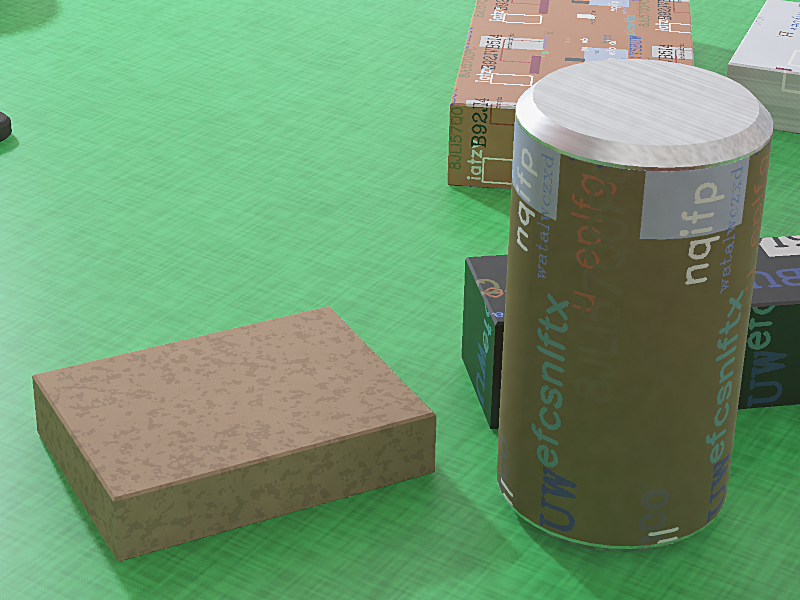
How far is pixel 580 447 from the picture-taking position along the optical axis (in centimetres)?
47.3

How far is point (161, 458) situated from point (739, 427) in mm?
180

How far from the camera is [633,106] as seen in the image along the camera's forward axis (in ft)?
1.487

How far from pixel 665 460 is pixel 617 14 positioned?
0.342 m

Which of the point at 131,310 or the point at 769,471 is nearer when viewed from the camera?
the point at 769,471

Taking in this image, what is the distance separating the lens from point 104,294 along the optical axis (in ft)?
2.017

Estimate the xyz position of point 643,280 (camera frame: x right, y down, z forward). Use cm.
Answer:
(6.1, -0.5, 44.5)

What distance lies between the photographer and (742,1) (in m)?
0.894

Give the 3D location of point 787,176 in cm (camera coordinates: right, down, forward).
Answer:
(15.5, -4.9, 71.0)

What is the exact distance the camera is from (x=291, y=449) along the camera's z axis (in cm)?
49.4

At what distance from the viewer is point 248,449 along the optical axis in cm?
49.4

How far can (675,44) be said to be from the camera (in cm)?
74.0

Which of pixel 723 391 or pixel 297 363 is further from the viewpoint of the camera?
pixel 297 363

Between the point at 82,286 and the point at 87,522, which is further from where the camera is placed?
the point at 82,286

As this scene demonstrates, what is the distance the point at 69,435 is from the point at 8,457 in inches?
1.38

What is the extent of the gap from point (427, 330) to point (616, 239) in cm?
16.4

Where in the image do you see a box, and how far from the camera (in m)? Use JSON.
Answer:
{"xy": [230, 429], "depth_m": 0.502}

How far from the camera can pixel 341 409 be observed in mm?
513
